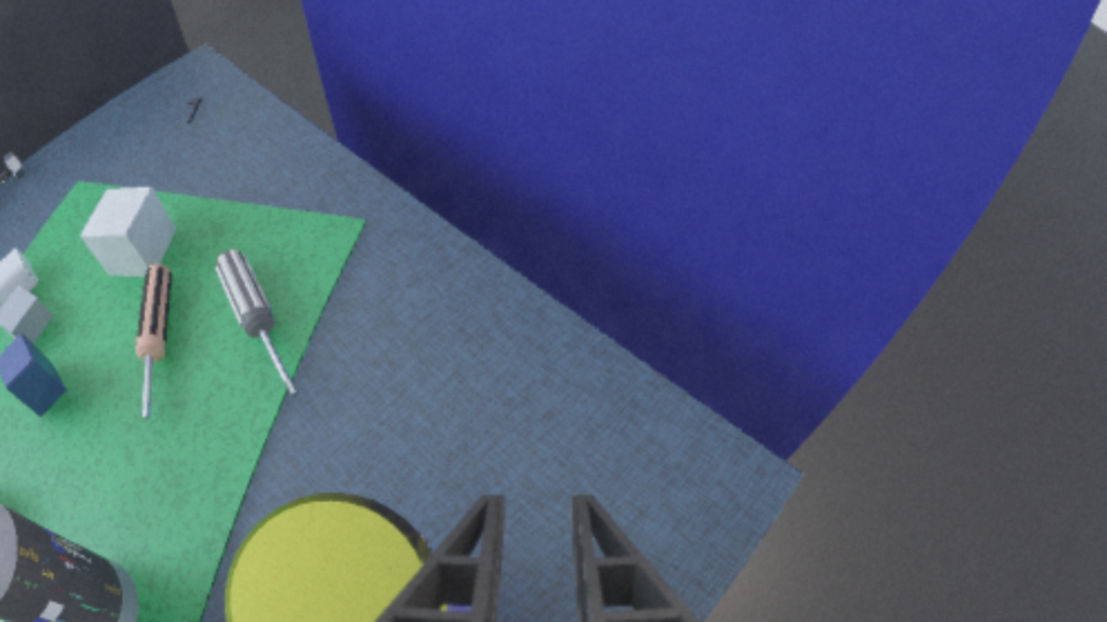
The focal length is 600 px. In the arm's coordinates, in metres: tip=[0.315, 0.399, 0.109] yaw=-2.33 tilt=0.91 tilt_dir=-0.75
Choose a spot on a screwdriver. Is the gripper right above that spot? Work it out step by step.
Screwdriver: pixel (250, 304)
Where the gripper would land, going straight down: (541, 606)
Error right in the picture: about -0.169 m
Error up in the picture: about 0.150 m
Picture right, in the arm's axes = (cos(yaw), sin(yaw)) = (cos(-2.33), sin(-2.33)) = (-0.688, -0.725)
Picture up, in the arm's axes = (-sin(yaw), cos(yaw)) = (0.725, -0.688)
Move = error right * picture right + error up * picture up = -0.169 * (-0.688, -0.725) + 0.150 * (0.725, -0.688) = (0.225, 0.019) m
New position = tip + move = (0.315, 0.399) + (0.225, 0.019) = (0.540, 0.418) m
Length of the move = sqrt(0.225^2 + 0.019^2) = 0.226 m
Lined up (within 0.02 m)? 0.226 >= 0.02, so no
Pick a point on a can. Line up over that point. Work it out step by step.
Can: pixel (317, 587)
Where the gripper would land, going straight down: (541, 606)
Error right in the picture: about -0.060 m
Error up in the picture: about -0.013 m (as if seen from straight overhead; perspective puts the point's pixel above the landing spot)
Picture right, in the arm's axes = (cos(yaw), sin(yaw)) = (cos(-2.33), sin(-2.33)) = (-0.688, -0.725)
Picture up, in the arm's axes = (-sin(yaw), cos(yaw)) = (0.725, -0.688)
Move = error right * picture right + error up * picture up = -0.060 * (-0.688, -0.725) + (-0.013) * (0.725, -0.688) = (0.032, 0.052) m
New position = tip + move = (0.315, 0.399) + (0.032, 0.052) = (0.347, 0.451) m
Length of the move = sqrt(0.032^2 + 0.052^2) = 0.061 m
Already lined up (within 0.02 m)? 0.061 >= 0.02, so no
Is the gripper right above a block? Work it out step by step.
Block: pixel (30, 375)
Where the gripper would land, going straight down: (541, 606)
Error right in the picture: about -0.310 m
Error up in the picture: about 0.083 m
Picture right, in the arm's axes = (cos(yaw), sin(yaw)) = (cos(-2.33), sin(-2.33)) = (-0.688, -0.725)
Picture up, in the arm's axes = (-sin(yaw), cos(yaw)) = (0.725, -0.688)
Move = error right * picture right + error up * picture up = -0.310 * (-0.688, -0.725) + 0.083 * (0.725, -0.688) = (0.273, 0.168) m
New position = tip + move = (0.315, 0.399) + (0.273, 0.168) = (0.588, 0.567) m
Length of the move = sqrt(0.273^2 + 0.168^2) = 0.321 m
Lined up (within 0.02 m)? 0.321 >= 0.02, so no
